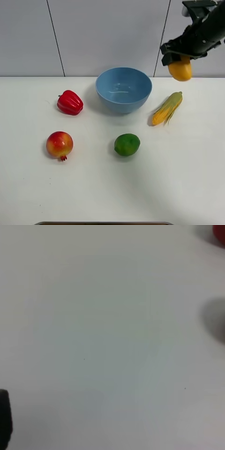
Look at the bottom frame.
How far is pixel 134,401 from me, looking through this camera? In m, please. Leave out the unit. 0.347
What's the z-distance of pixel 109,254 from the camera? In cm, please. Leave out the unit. 48.5
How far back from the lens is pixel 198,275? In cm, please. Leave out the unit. 45.8
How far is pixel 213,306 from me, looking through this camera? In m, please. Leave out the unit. 0.424
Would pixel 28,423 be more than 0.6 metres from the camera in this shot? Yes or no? no
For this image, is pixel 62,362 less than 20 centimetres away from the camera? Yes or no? no
